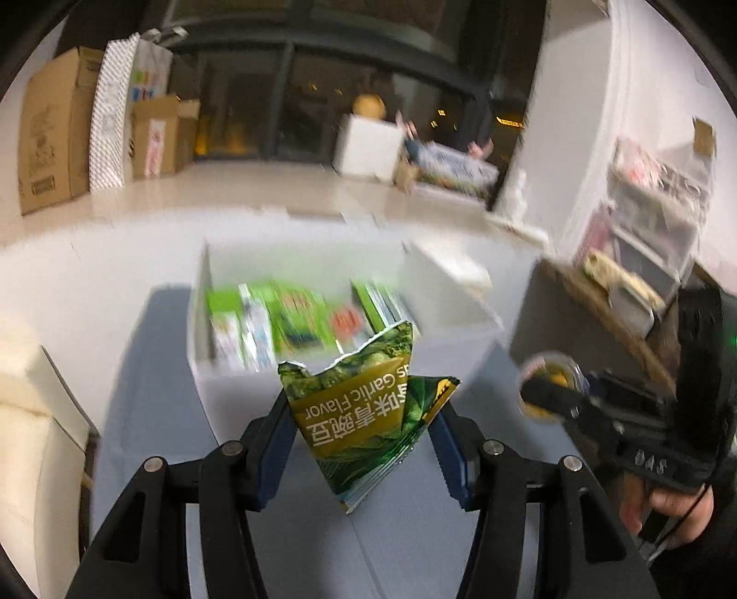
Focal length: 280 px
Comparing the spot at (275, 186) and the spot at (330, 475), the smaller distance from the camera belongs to the spot at (330, 475).
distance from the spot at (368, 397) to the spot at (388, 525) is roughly 18.0 cm
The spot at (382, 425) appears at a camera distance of 9.9 cm.
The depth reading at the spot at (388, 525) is 19.8 cm.
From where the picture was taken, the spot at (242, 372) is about 17.8 cm away.
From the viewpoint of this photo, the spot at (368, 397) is 10.1 cm away.
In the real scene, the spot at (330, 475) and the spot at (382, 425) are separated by 3.1 cm, point to point.
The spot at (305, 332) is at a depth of 30.8 cm.
